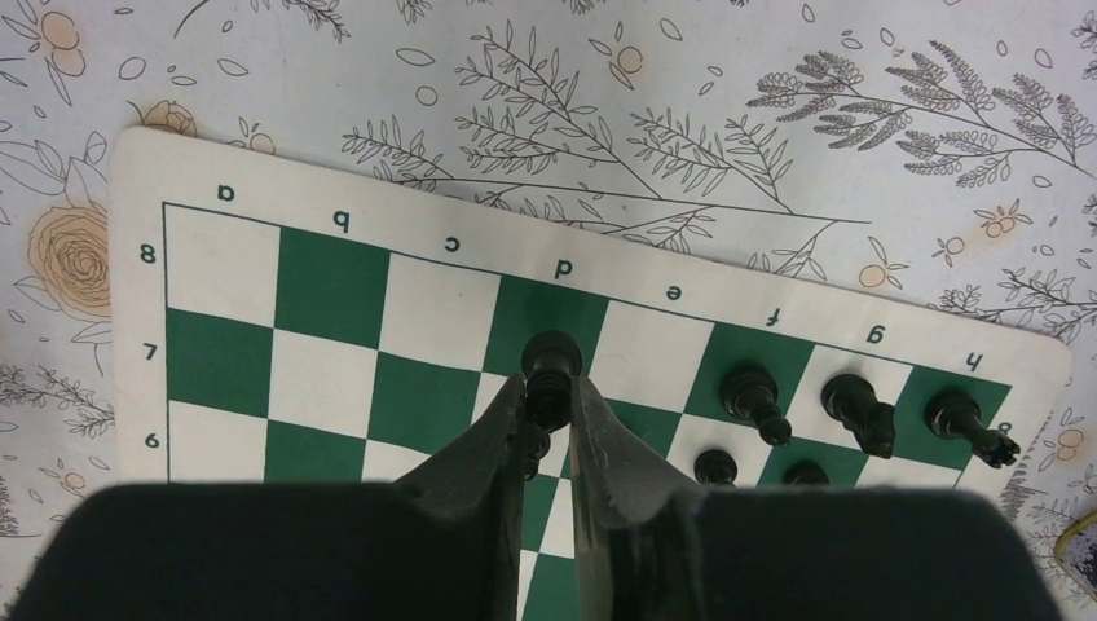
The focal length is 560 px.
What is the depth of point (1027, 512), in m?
0.218
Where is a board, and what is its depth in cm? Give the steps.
Pixel: (333, 298)
Opposite edges: (113, 304), (970, 319)
Size in the image = √((970 − 113)² + (319 − 304)²) = 857 px
Real size ≈ 29.6 cm
Depth = focal length × real size / size in the image = 560 × 29.6 / 857 = 19.3 cm
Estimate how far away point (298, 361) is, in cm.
19.8
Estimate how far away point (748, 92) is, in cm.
16.8
